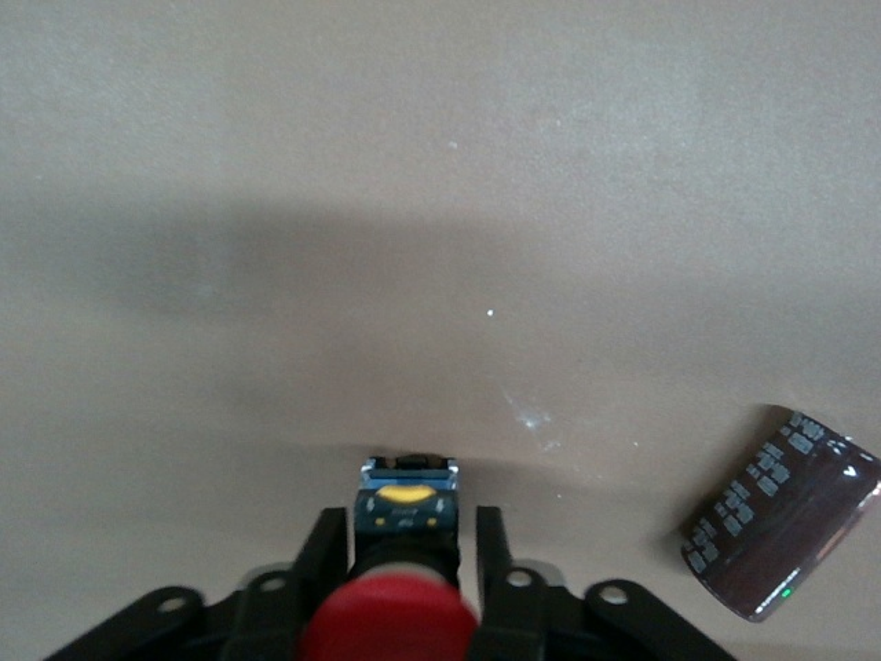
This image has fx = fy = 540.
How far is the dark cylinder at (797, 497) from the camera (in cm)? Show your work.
Physical size ≈ 6.1 cm
Edges: (711, 591), (850, 440)
Apparent size = sqrt((850 - 711)^2 + (591 - 440)^2) = 205 px
Distance = focal length * physical size / apparent size = 540 * 6.1 / 205 = 16.1 cm
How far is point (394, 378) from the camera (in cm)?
17.2
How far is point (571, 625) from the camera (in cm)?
10.7
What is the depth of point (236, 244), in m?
0.162
